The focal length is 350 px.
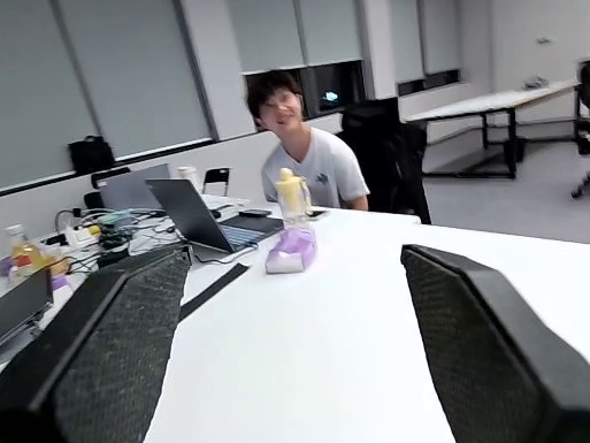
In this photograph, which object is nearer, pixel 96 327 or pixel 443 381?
pixel 96 327

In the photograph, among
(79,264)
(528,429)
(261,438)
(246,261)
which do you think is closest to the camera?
(528,429)

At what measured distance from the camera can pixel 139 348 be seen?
0.229 ft

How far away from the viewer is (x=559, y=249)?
2.030ft

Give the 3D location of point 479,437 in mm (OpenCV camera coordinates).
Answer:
(34, 40, 64)

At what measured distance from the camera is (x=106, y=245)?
3.812ft

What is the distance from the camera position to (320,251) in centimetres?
82.4

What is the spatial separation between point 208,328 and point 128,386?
22.72 inches

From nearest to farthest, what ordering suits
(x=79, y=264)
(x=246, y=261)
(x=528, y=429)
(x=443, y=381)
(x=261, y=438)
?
(x=528, y=429) → (x=443, y=381) → (x=261, y=438) → (x=246, y=261) → (x=79, y=264)

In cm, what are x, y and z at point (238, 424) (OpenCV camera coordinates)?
(-6.6, 23.8, 40.2)

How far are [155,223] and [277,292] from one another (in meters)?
0.90

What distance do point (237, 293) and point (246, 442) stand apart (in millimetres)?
346

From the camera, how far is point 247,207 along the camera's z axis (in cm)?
132.9

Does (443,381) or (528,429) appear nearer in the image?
(528,429)

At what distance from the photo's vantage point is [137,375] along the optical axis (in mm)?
69

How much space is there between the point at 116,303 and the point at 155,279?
1.5cm

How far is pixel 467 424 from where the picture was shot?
0.222ft

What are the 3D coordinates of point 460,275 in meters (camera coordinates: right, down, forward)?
(0.034, 0.011, 0.073)

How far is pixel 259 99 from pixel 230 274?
70.2 cm

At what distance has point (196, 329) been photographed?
611 millimetres

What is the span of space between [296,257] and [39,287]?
0.59 m

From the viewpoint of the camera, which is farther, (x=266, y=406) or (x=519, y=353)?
(x=266, y=406)

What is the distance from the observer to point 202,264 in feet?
2.96
